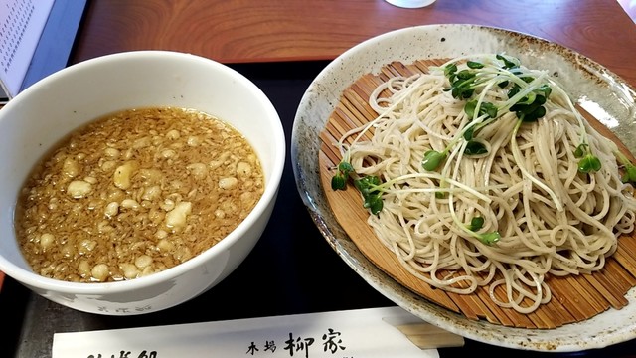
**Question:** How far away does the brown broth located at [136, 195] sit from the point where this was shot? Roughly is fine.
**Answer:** About 35 centimetres

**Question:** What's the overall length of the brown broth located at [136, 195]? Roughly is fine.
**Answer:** About 12 centimetres

